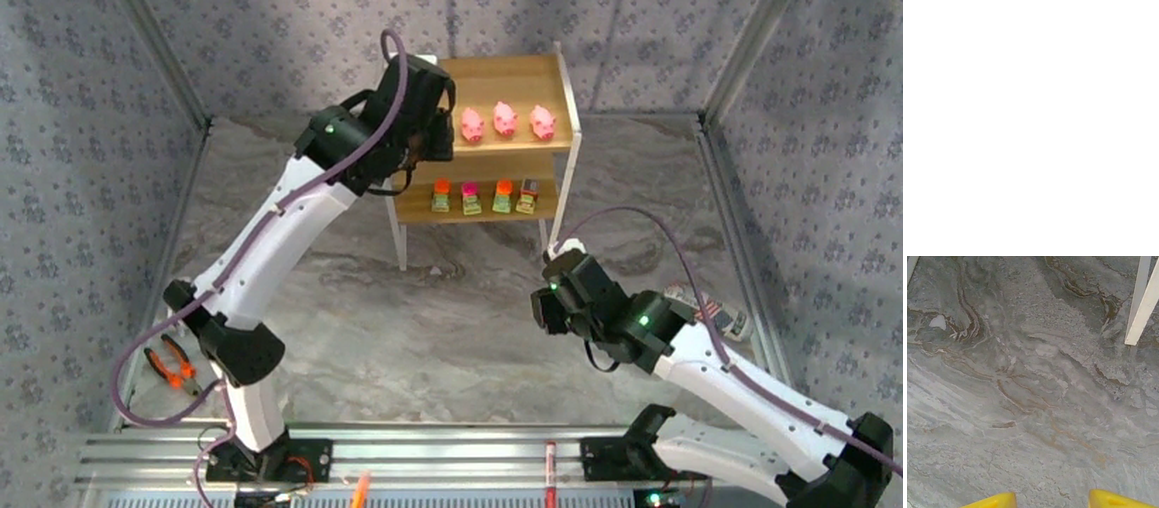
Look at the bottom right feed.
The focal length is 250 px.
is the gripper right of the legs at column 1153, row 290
No.
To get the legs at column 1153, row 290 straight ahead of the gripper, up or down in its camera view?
Up.
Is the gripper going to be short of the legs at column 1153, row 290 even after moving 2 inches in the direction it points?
Yes.
